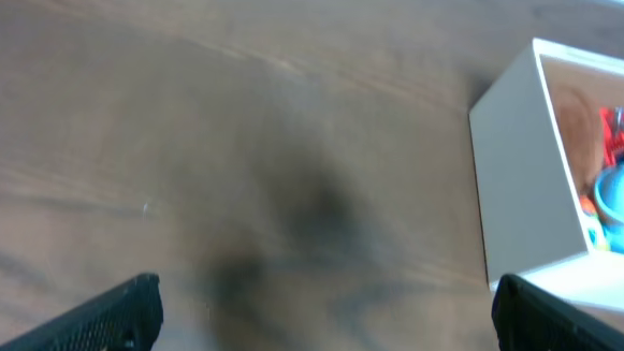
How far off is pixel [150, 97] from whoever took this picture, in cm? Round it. 32 cm
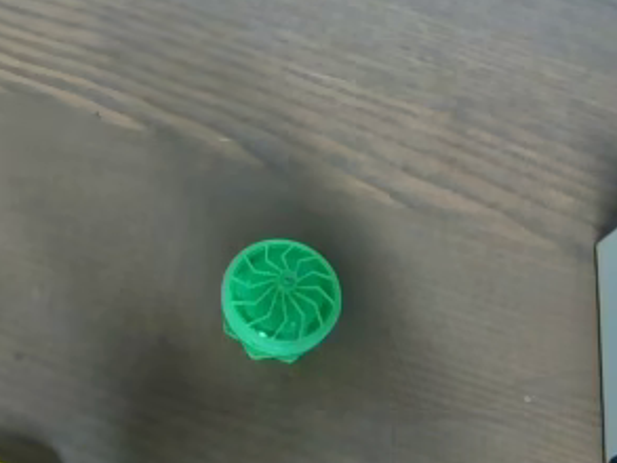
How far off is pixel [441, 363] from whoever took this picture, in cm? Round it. 32 cm
